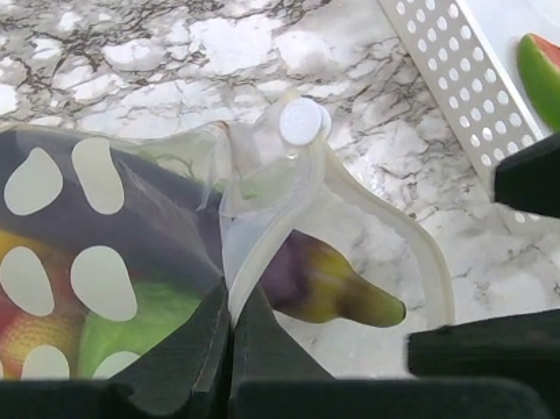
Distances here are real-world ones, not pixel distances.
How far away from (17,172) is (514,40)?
359 mm

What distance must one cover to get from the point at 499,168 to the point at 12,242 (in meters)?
0.17

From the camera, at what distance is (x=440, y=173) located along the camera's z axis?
0.38m

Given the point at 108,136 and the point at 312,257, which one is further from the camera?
the point at 108,136

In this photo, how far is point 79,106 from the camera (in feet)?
1.12

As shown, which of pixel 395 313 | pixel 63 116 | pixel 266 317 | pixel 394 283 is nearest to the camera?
pixel 266 317

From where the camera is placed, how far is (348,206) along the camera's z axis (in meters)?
0.36

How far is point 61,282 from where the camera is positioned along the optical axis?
0.20 metres

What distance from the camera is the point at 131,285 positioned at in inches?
7.72

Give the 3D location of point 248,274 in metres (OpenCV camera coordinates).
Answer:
(-0.008, 0.016, 0.135)

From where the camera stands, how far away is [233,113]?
36.1 cm

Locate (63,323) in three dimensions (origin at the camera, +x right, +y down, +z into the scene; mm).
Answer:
(-82, 43, 198)

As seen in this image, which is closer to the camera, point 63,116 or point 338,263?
point 338,263

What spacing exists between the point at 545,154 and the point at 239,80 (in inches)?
9.77

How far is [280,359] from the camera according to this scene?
0.09 meters

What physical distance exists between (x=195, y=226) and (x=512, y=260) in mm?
269

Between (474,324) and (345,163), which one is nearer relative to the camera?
(474,324)

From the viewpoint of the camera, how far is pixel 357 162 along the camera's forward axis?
0.37 meters

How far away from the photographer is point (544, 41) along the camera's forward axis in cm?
39.3

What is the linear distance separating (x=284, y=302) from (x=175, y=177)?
64 mm

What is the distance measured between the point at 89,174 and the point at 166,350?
0.13 meters

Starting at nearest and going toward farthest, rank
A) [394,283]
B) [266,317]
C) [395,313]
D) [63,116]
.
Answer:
1. [266,317]
2. [395,313]
3. [63,116]
4. [394,283]

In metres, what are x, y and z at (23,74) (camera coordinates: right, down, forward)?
(-0.165, -0.087, 0.340)
